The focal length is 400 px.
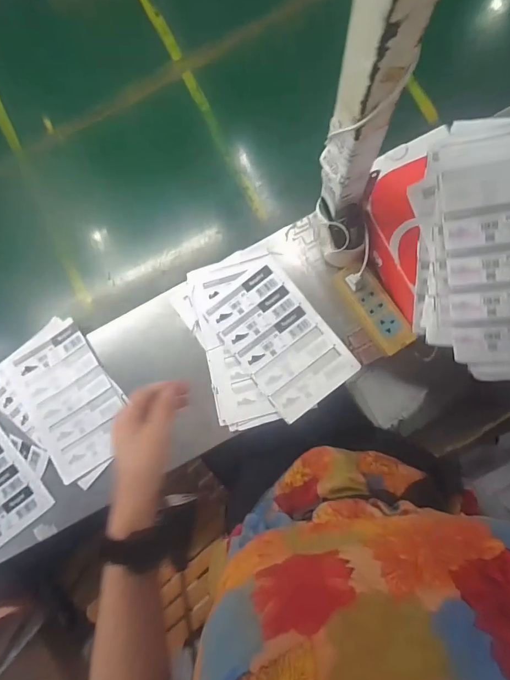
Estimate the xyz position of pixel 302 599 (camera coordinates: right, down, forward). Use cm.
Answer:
(2.7, 14.7, 22.7)

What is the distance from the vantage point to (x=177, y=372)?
664 mm

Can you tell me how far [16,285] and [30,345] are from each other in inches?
14.42

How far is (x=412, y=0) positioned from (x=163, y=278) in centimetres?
54.3

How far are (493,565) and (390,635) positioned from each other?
67 millimetres

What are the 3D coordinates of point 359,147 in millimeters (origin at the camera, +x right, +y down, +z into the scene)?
(107, -197, 409)

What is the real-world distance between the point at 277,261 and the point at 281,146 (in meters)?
0.440

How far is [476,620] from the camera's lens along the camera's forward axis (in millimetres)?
193

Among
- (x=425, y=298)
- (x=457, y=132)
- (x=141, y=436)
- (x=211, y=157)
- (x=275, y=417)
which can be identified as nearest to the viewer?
(x=141, y=436)

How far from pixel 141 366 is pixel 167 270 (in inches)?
7.01

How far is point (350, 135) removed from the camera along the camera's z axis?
399 mm

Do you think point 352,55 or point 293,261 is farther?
point 293,261

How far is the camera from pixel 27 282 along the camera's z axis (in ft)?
3.271

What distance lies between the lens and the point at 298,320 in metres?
0.643

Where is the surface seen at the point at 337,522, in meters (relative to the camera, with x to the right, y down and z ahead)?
(0.064, 0.141, 0.310)

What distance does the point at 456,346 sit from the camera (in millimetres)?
503

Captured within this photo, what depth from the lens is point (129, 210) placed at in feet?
2.418

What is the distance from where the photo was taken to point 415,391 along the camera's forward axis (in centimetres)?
106.6

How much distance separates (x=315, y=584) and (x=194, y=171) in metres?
0.727

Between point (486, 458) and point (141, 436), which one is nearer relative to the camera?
point (141, 436)

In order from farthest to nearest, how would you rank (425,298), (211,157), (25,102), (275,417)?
(25,102), (211,157), (275,417), (425,298)

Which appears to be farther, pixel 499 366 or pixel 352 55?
pixel 499 366

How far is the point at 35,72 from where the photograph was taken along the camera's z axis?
3.198ft
